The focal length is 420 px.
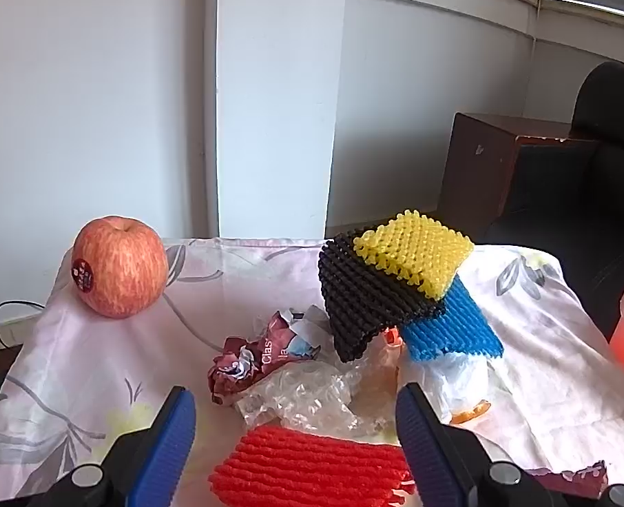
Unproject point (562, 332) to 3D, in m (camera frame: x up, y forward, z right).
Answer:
(-0.068, 0.335, 0.230)

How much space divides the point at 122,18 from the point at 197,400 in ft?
2.57

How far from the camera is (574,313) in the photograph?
0.36 meters

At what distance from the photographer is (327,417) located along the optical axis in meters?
0.23

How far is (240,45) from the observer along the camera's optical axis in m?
0.74

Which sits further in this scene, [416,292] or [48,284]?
[48,284]

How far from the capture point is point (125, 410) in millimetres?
241

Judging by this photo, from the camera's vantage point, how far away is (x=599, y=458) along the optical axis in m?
0.23

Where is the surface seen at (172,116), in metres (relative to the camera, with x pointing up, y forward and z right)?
(0.301, 0.855, -0.299)

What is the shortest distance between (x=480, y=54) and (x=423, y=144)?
40.5 centimetres

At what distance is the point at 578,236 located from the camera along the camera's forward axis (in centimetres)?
84.5

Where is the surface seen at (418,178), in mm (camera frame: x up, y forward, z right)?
(267, 1456, 376)

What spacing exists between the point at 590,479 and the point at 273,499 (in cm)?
18.3

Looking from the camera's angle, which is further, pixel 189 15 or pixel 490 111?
pixel 490 111

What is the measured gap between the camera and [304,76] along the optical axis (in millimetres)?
833

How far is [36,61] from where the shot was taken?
2.138ft

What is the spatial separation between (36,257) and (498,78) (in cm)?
159.9

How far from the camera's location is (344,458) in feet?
0.59

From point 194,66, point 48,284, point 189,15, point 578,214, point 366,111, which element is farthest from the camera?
point 366,111

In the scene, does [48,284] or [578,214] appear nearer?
[48,284]

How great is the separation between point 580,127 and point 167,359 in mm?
1313

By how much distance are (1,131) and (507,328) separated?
0.94 meters

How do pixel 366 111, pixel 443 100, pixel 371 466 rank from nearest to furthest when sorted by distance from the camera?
pixel 371 466
pixel 366 111
pixel 443 100
